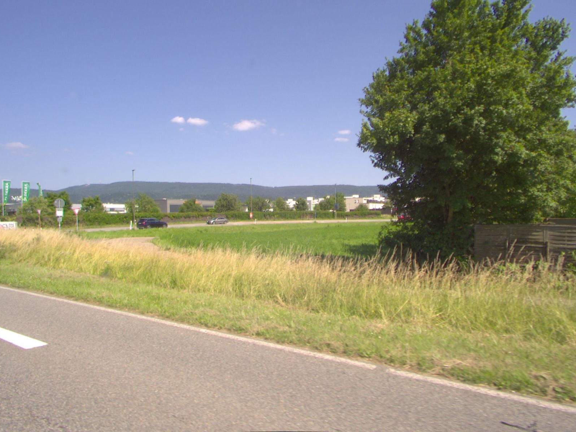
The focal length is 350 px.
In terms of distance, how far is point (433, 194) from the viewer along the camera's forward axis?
512 inches

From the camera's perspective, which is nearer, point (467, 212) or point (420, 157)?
point (420, 157)

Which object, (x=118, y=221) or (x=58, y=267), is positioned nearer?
(x=58, y=267)

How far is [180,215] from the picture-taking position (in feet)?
245

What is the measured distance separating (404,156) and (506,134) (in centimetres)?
282

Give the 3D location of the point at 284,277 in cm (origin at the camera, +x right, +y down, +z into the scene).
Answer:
(-8, 134, 796)

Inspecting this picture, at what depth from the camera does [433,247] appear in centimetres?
1253

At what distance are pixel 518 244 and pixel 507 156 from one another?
3.40 m

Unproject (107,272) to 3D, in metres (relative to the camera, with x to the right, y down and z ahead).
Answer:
(-5.26, 1.58, 10.20)

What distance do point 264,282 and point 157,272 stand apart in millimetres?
3727

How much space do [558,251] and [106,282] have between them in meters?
13.3

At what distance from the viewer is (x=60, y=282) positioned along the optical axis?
859 cm

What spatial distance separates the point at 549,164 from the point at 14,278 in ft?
47.7

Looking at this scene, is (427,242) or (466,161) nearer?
(466,161)

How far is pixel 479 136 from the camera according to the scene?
9233mm

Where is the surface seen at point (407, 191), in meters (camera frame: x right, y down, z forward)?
(4.17, -0.82, 12.38)

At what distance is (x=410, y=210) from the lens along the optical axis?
13380mm

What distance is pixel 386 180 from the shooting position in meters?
12.7

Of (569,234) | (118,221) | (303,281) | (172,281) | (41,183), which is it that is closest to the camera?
(303,281)

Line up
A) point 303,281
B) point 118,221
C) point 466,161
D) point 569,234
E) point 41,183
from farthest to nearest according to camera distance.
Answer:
point 41,183
point 118,221
point 569,234
point 466,161
point 303,281

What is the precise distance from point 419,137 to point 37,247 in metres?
14.3

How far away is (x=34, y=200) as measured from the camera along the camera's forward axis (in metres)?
59.9

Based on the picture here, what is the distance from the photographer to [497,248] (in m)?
11.9
